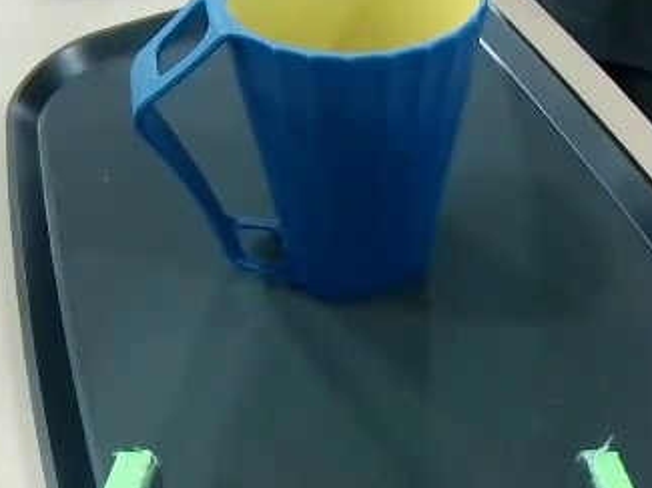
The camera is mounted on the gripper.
(1) Need the farther of pixel 127,55 and pixel 243,478 from the camera.
Solution: pixel 127,55
(2) Pixel 89,181 vs pixel 163,368: is the first one nearer the camera?
Solution: no
(3) I'd like to know which is nearer the camera: pixel 330,207 or pixel 640,302.
Solution: pixel 330,207
(4) Depth of pixel 233,91 from the viewer?
Solution: 35.9 cm
